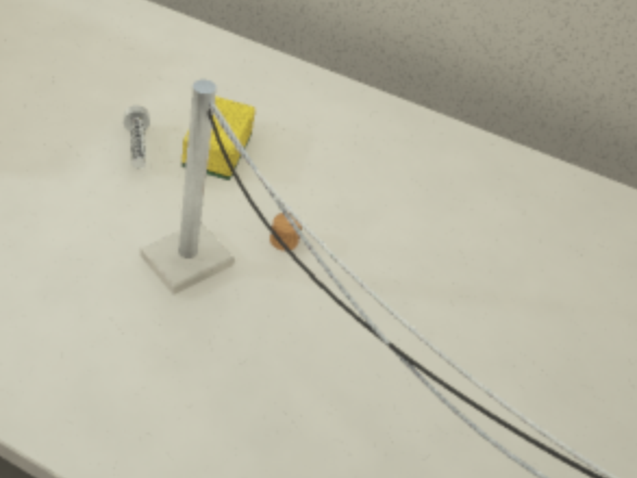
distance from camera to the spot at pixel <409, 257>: 31.8 inches
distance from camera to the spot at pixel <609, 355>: 30.3 inches
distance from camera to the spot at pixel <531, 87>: 40.0 inches
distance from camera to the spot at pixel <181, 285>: 27.9 inches
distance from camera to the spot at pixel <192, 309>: 27.7 inches
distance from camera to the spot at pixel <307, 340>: 27.9 inches
